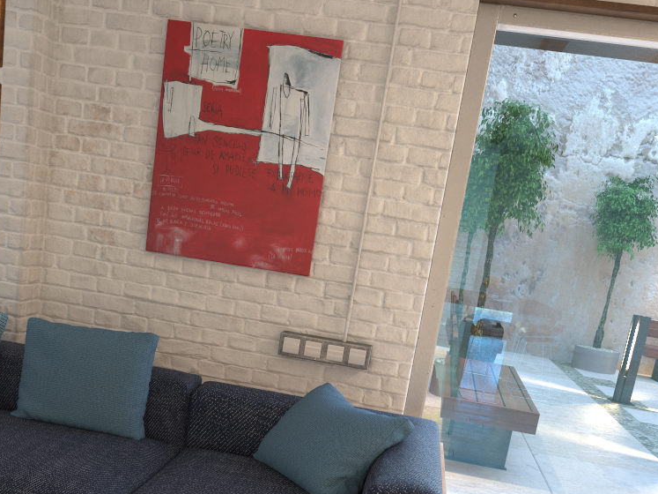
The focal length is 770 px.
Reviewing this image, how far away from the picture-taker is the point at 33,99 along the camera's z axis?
3404mm

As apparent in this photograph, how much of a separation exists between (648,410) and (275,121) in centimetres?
203

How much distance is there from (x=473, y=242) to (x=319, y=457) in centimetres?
130

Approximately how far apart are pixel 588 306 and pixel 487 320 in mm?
426

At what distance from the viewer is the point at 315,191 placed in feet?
11.1

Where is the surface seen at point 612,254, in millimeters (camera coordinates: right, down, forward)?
(1194, 40, 3353)

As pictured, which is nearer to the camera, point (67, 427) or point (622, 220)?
point (67, 427)

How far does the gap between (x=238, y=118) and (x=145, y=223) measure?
2.01 ft

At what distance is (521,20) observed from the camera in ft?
11.0

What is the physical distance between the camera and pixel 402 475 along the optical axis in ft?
7.30

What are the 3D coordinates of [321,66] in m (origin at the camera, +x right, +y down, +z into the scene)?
(-0.03, -0.71, 3.38)

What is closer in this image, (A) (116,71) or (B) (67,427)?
(B) (67,427)

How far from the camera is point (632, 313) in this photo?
3.34 metres

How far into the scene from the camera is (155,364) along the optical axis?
3.50 meters

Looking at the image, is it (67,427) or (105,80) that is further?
(105,80)

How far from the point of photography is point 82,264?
3.55 m

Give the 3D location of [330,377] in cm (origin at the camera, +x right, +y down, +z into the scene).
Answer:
(1, 57, 340)

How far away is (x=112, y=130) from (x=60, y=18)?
50 centimetres

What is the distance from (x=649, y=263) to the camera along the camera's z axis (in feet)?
10.9

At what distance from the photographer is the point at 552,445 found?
133 inches

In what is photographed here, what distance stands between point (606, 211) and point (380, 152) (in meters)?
0.98
